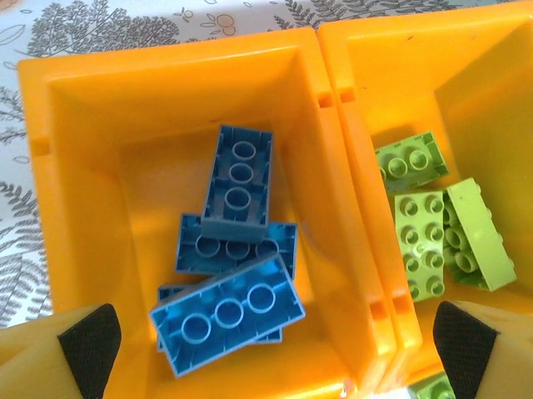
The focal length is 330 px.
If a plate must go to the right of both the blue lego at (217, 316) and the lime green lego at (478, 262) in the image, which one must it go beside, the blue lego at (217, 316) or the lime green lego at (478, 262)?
The lime green lego

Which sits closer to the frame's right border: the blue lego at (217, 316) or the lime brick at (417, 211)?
The lime brick

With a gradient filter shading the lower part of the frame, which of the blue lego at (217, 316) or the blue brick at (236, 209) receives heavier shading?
The blue lego

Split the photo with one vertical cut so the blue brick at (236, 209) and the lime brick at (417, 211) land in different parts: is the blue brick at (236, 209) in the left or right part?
Left

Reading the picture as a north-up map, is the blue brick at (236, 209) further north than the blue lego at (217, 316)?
Yes

